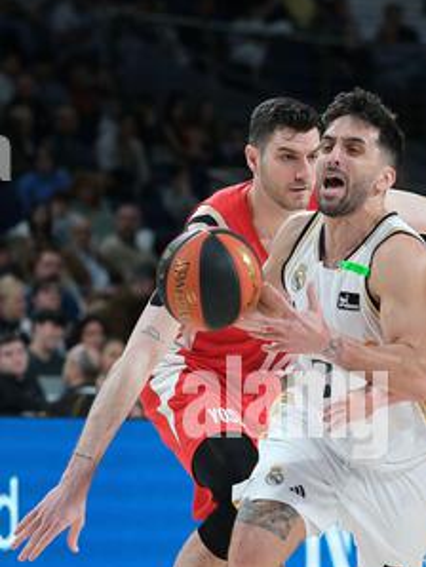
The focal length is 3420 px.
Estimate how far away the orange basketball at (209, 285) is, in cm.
955.2
